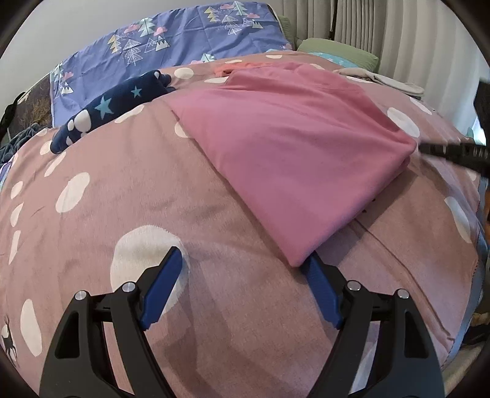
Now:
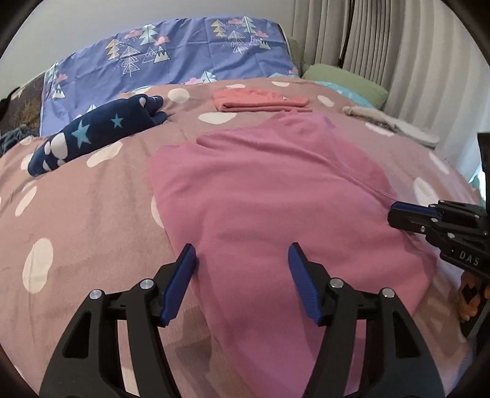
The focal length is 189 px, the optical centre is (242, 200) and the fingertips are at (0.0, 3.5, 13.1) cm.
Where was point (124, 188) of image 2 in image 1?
[152, 127]
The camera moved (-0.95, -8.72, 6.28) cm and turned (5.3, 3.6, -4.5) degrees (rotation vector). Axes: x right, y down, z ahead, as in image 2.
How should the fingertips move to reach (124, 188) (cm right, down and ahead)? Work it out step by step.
In image 1: (152, 127)
Lens distortion: too large to triangulate
Depth ≈ 18.0 cm
Right of the camera ≈ -13.1 cm
Down from the camera ≈ -1.3 cm
From the fingertips = (right, down, depth) − fingertips = (-13.1, -1.3, 18.0) − (0.0, 3.5, 13.1) = (-13.1, -4.8, 4.9) cm
Between the fingers? no
